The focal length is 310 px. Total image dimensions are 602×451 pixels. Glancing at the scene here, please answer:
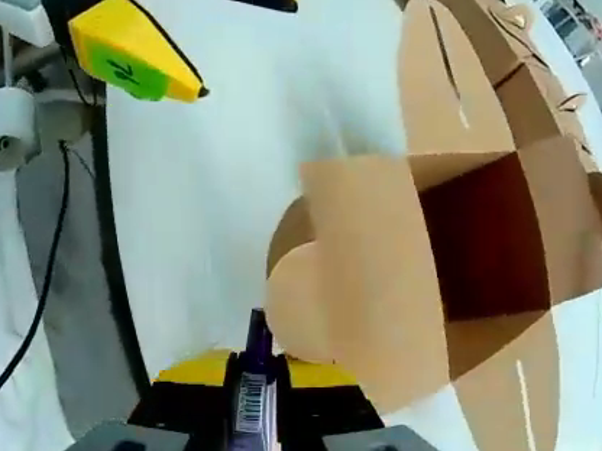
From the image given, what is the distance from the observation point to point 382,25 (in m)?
0.259

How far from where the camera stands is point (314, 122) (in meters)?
0.206

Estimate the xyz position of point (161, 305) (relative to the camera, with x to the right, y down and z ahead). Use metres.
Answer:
(-0.076, 0.046, 0.154)

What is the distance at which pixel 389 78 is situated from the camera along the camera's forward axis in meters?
0.239

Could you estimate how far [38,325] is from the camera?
0.192 metres

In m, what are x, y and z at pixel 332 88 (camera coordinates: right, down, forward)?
(0.026, -0.104, 0.218)

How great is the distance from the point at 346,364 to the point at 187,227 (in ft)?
0.390

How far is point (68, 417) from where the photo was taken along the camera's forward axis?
0.189 m

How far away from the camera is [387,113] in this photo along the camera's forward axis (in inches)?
8.95

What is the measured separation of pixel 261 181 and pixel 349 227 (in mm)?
99

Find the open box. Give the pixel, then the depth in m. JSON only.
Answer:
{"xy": [469, 281], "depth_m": 0.164}

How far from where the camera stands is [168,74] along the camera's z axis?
0.240 feet

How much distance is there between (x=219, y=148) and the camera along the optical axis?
0.600 feet

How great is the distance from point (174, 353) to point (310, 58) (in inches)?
9.17

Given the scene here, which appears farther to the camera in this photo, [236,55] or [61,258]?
[61,258]

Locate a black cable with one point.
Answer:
[31,341]

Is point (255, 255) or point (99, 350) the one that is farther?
point (99, 350)

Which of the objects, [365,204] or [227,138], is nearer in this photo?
[365,204]

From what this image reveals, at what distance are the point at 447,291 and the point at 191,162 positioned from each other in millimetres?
183
